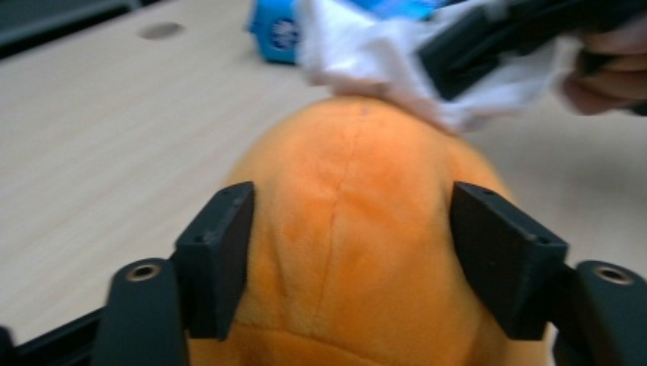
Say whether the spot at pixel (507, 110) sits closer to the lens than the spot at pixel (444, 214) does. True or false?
false
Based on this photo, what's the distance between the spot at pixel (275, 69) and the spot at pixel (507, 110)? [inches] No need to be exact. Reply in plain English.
Straight-line distance, the spot at pixel (275, 69) to the spot at pixel (507, 110): 10 inches.
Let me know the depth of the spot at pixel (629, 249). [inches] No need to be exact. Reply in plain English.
From where the picture was taken, the spot at pixel (629, 249) is about 7 inches away.
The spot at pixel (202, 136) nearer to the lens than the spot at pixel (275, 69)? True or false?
true
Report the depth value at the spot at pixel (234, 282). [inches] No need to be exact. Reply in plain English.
The scene depth at the spot at pixel (234, 282) is 3 inches.
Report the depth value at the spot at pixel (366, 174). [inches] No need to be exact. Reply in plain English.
In this image, the depth of the spot at pixel (366, 174) is roughly 3 inches.
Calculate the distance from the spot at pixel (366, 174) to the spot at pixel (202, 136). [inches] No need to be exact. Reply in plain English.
As the crow flies, the spot at pixel (366, 174) to the spot at pixel (202, 136) is 8 inches.
